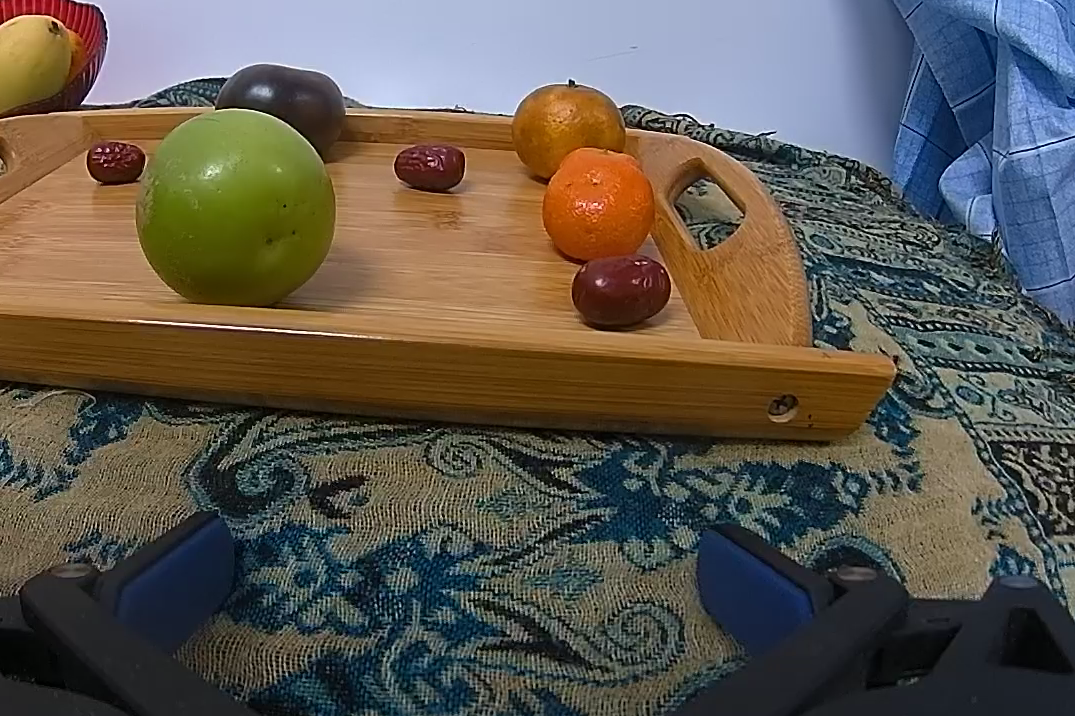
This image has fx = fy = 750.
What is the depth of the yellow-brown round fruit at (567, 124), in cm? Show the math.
True size ≈ 5.1 cm
Endpoints: (513, 144), (616, 107)
Apparent size = √((616 − 513)² + (144 − 107)²) = 109 px
Depth = focal length × true size ÷ apparent size = 750 × 5.1 ÷ 109 = 35.1 cm
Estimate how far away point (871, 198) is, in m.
0.466
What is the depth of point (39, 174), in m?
0.336
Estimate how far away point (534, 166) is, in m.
0.338
